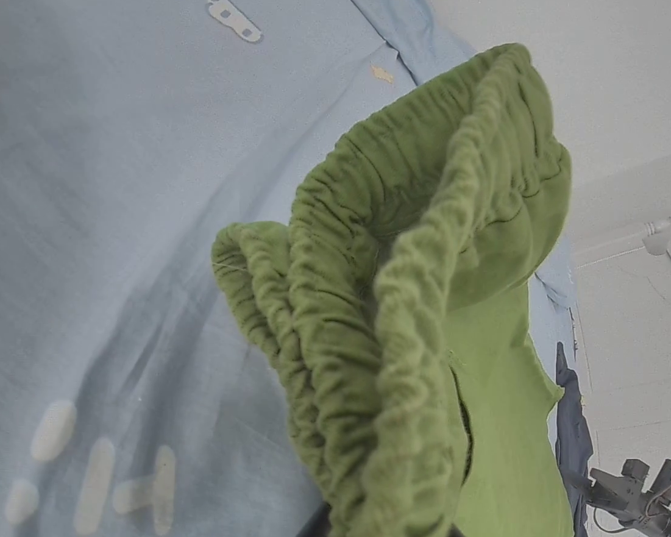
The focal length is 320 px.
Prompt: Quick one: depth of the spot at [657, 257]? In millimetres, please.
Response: 824 millimetres.

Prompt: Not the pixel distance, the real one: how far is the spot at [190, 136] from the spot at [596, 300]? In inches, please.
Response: 51.6 inches.

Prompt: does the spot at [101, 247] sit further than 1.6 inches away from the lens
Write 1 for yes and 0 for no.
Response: 1

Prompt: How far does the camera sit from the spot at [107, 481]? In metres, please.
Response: 0.067 metres.

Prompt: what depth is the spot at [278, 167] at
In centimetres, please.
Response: 16.5 centimetres.

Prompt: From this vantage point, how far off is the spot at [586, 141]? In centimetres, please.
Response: 125.0 centimetres.

